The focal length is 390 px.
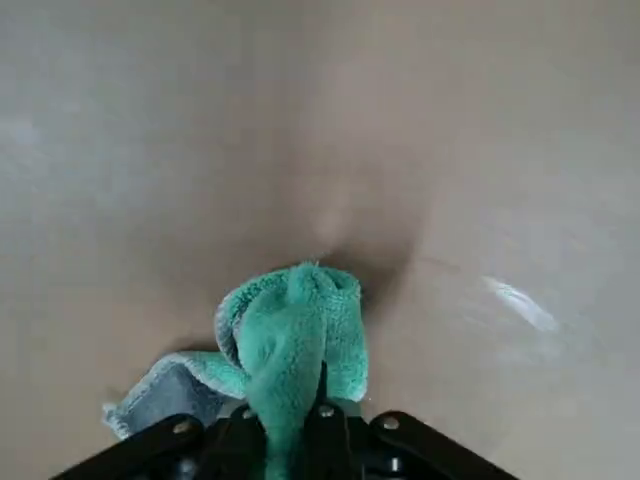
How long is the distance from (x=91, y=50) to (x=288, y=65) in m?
0.069

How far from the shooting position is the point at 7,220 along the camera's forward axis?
165mm

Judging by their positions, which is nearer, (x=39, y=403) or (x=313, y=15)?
(x=313, y=15)

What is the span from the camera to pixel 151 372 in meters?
0.184

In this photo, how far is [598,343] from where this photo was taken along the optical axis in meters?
0.143

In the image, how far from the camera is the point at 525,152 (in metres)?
0.122

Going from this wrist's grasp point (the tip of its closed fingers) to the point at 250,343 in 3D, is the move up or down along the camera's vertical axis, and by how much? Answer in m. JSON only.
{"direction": "up", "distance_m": 0.021}

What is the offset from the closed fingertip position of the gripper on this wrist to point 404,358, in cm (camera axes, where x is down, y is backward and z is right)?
(-0.6, -0.4, 4.3)

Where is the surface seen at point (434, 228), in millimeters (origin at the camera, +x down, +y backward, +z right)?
(-5, -136, 40)

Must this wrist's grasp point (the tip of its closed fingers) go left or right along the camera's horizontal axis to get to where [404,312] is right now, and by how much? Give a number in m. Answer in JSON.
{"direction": "right", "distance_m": 0.041}

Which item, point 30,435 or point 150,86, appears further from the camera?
point 30,435

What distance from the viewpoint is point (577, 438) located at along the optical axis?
0.530 ft

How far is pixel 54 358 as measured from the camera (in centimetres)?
19.4

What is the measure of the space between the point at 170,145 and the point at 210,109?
0.069 ft

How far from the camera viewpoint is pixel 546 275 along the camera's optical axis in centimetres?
13.6

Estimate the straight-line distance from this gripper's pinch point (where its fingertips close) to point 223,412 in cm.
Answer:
4.9

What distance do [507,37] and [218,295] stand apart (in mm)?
137

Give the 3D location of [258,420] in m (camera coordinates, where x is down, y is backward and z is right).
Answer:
(0.049, -0.105, -0.017)

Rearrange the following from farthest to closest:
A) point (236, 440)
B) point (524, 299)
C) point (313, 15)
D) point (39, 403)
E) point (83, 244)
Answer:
point (39, 403) → point (83, 244) → point (524, 299) → point (313, 15) → point (236, 440)

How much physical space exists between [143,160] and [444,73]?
109mm

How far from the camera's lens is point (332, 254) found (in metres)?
0.147

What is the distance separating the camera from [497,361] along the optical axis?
15.3 cm

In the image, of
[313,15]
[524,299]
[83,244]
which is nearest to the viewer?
[313,15]

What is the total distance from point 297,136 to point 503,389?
0.427 ft

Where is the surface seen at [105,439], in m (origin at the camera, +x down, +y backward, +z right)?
(0.110, -0.213, -0.120)

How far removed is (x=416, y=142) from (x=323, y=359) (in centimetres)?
7.9

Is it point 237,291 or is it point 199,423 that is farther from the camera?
point 237,291
